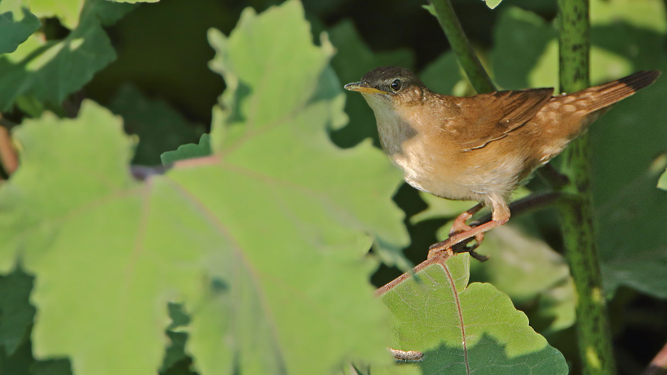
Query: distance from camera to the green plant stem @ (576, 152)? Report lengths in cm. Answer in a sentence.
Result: Along the camera's viewing axis, the green plant stem @ (576, 152) is 47.4 cm out.
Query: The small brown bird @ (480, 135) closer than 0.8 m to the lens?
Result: yes
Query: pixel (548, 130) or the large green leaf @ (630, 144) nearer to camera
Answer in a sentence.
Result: Of pixel (548, 130) and the large green leaf @ (630, 144), the shallower in depth is pixel (548, 130).
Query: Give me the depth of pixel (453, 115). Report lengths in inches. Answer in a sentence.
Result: The depth of pixel (453, 115) is 21.1 in.
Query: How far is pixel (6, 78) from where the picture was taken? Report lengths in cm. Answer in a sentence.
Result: Pixel (6, 78) appears at a camera distance of 48.7 cm.
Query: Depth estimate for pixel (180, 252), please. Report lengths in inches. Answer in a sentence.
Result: Pixel (180, 252) has a depth from the camera of 12.5 in.
